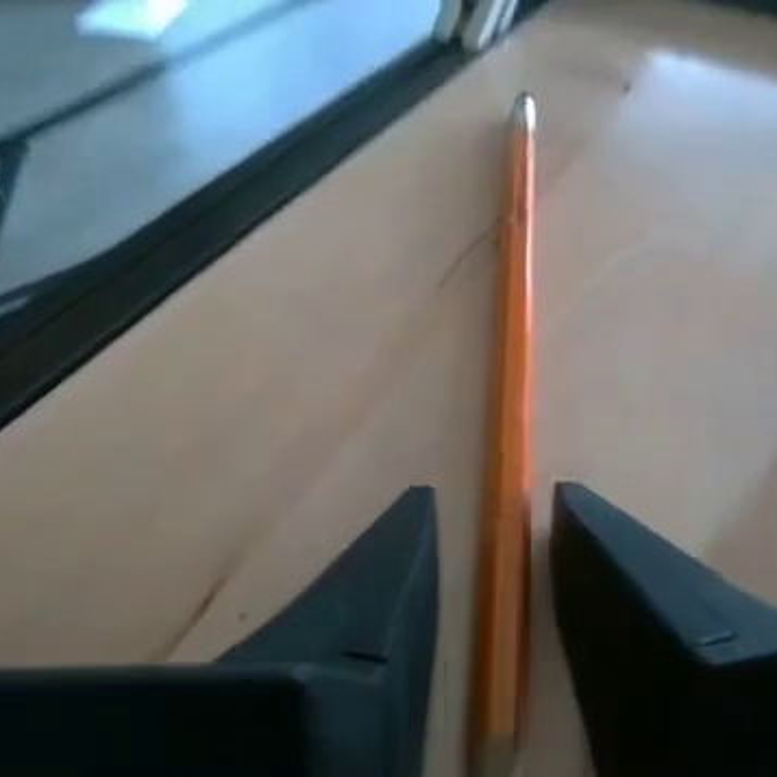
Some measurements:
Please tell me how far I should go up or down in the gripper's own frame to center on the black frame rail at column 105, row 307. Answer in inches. 1.2 in up
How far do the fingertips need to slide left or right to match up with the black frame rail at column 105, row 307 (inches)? 2.3 in to the left
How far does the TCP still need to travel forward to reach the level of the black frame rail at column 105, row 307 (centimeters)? approx. 0.8 cm
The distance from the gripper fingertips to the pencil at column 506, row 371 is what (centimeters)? approx. 2.3 cm
